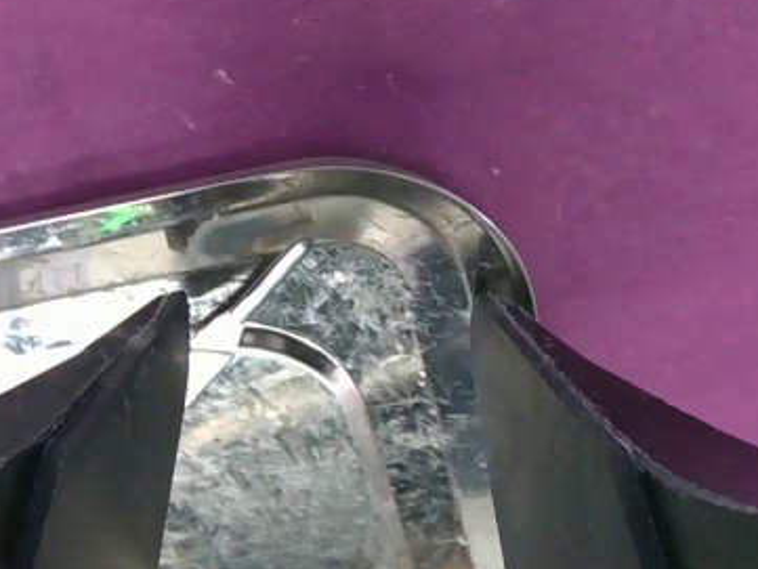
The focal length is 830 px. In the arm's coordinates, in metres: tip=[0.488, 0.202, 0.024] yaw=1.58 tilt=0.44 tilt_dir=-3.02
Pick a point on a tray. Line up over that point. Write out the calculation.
Tray: pixel (330, 559)
Going straight down, the gripper lands at: (330, 300)
Gap right in the image: about 0.000 m
Gap up in the image: about -0.071 m
Image right, in the arm's axes = (cos(yaw), sin(yaw)) = (cos(1.58), sin(1.58)) = (-0.009, 1.000)
Image up, in the arm's axes = (-sin(yaw), cos(yaw)) = (-1.000, -0.009)
Move = gap right * image right + gap up * image up = 0.000 * (-0.009, 1.000) + (-0.071) * (-1.000, -0.009) = (0.071, 0.001) m
Target = tip + move = (0.488, 0.202) + (0.071, 0.001) = (0.559, 0.203) m
Distance to move = sqrt(0.071^2 + 0.001^2) = 0.071 m
Lined up already (within 0.02 m)? 0.071 >= 0.02, so no
